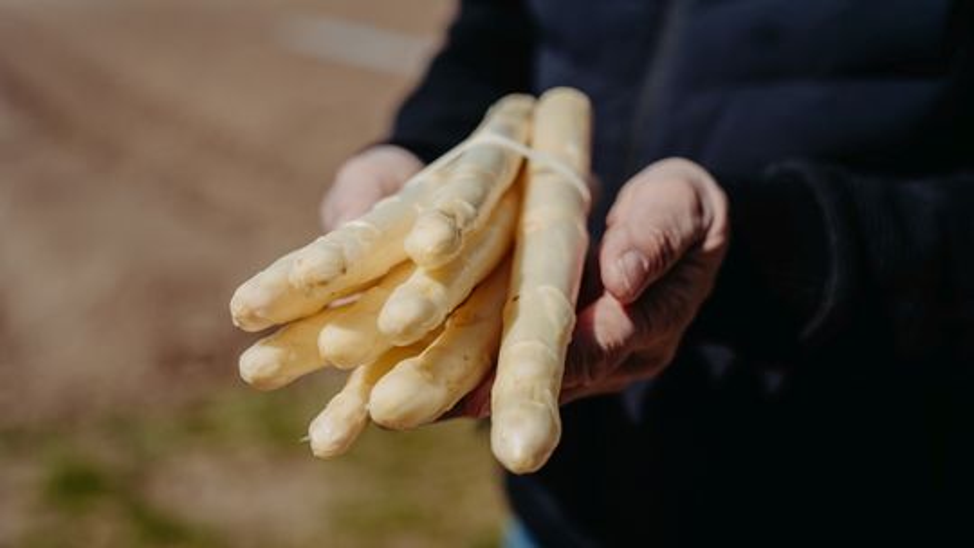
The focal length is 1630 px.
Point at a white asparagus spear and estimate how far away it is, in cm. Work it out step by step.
Position in the image: (542, 287)
Opposite edges: (516, 471), (567, 89)
Size in the image = sqrt((567 - 516)**2 + (471 - 89)**2) = 385 px
Physical size ~ 16.0 cm
Depth = focal length * physical size / size in the image = 1630 * 16.0 / 385 = 67.7 cm
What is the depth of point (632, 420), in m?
0.88
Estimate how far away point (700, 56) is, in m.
0.84
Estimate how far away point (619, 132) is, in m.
0.88
